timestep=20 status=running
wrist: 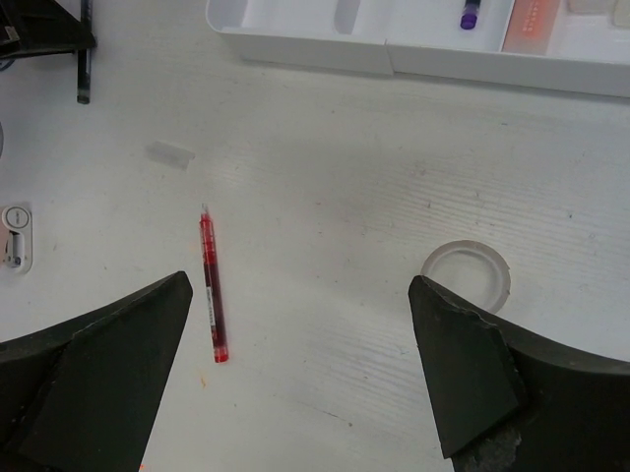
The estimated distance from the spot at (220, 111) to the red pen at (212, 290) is 14.4 cm.
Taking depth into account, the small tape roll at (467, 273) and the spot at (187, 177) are 22.8 cm apart.
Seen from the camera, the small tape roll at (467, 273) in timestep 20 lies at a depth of 24.3 cm.
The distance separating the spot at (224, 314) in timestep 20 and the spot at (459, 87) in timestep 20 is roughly 23.4 cm.
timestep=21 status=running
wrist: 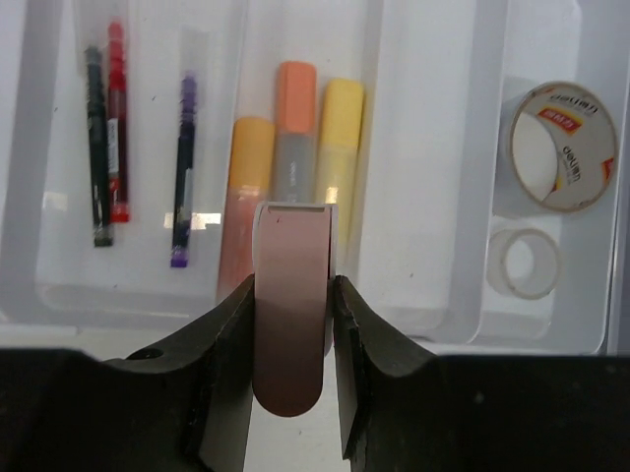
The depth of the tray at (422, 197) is 26.5 cm.
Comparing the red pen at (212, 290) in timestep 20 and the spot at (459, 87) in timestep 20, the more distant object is the red pen at (212, 290) in timestep 20.
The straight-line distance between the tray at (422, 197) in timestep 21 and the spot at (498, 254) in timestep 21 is 7.0 cm.
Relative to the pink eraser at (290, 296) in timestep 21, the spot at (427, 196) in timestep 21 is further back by 14.5 cm.
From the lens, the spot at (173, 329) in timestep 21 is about 23.4 cm away.
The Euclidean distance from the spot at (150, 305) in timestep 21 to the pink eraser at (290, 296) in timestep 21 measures 14.3 cm.
